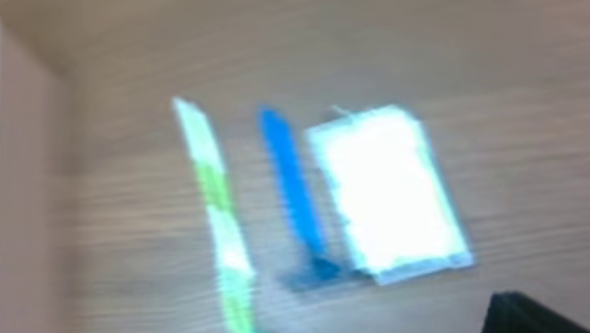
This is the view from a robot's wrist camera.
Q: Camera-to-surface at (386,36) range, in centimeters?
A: 39.5
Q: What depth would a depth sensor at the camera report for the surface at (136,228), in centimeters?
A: 37.0
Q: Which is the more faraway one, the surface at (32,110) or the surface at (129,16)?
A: surface at (129,16)
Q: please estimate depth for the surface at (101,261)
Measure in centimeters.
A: 36.5
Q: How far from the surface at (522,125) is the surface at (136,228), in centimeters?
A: 24.8
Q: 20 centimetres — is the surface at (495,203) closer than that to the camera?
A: No
